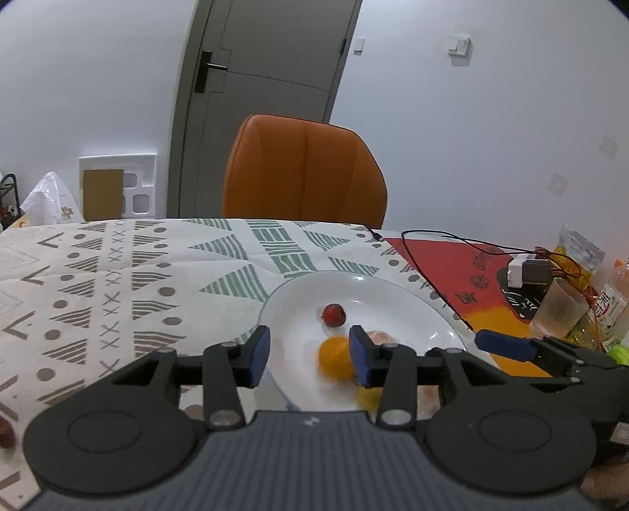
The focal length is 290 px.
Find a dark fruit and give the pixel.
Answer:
(6, 432)

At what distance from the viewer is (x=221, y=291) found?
30.2 centimetres

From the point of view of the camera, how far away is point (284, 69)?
1.329 meters

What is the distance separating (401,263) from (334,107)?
4.719ft

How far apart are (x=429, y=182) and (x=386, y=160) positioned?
10.90 inches

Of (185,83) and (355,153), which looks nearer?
(355,153)

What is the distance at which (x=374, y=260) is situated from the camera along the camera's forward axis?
0.443 metres

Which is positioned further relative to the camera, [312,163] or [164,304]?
[312,163]

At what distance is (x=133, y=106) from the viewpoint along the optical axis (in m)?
1.121

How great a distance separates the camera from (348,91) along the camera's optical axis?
1411mm

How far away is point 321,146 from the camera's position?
0.742 metres

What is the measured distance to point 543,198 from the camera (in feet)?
2.023

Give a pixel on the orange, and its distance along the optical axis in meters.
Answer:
(334, 356), 0.232 meters

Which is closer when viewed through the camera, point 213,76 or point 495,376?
point 495,376

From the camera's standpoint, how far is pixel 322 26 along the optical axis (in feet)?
4.068

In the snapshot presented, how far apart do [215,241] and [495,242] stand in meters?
0.814

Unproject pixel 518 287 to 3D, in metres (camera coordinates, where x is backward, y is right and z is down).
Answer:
(-0.504, 0.439, 0.051)

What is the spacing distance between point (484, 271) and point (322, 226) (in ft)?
1.183

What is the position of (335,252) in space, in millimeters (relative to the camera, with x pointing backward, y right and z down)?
(-431, 36, -15)
